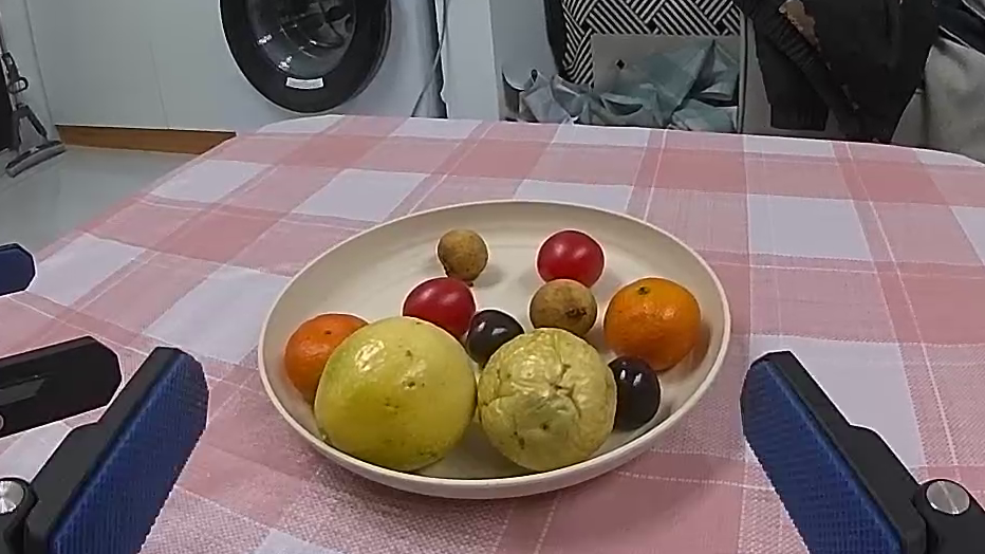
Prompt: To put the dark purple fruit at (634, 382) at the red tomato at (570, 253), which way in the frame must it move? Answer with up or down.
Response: up

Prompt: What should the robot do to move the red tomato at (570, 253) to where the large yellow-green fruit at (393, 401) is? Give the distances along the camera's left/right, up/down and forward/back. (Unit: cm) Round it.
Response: left by 7; down by 3; back by 11

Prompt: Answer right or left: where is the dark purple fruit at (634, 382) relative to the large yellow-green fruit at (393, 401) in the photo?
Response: right

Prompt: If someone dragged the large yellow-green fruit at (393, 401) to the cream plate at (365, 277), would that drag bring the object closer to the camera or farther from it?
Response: farther

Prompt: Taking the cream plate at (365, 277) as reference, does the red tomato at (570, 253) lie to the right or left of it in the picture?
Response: right

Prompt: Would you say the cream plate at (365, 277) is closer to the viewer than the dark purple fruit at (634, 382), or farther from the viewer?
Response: farther

